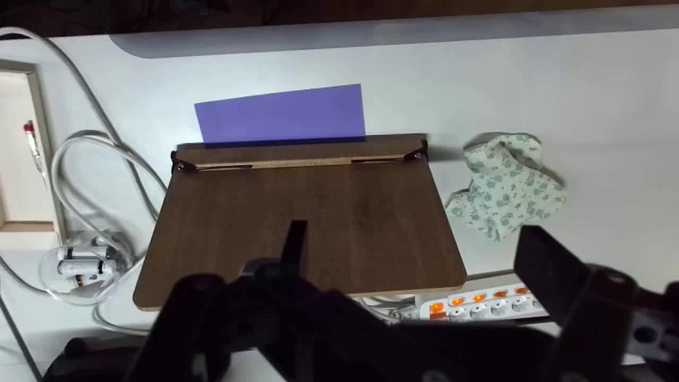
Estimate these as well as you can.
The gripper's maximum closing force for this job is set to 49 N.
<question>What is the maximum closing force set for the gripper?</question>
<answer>49 N</answer>
<question>Say whether the point at 616,184 sits closer to the lens than the point at 286,166 does.</question>
<answer>no</answer>
<question>Can you see whether the point at 635,262 or the point at 395,129 is farther from the camera?</question>
<answer>the point at 635,262</answer>
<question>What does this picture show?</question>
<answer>It shows a robot gripper's view of a white table holding a hinged wooden board, a purple sheet, a patterned cloth, cables and a power strip.</answer>
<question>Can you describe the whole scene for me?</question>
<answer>A white tabletop is seen from above, with a brown wooden board on hinges in the middle and a purple sheet behind it. A crumpled pale cloth with a green pattern lies to the right, while white cables, a round clear container and part of a light wooden tray are on the left. Dark gripper parts cover much of the bottom, near a power strip with glowing orange switches.</answer>
<question>Now determine: the wooden tray at 44,158 or the point at 285,273, which is farther from the camera?</question>
<answer>the wooden tray at 44,158</answer>
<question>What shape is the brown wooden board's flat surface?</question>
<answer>Roughly rectangular</answer>
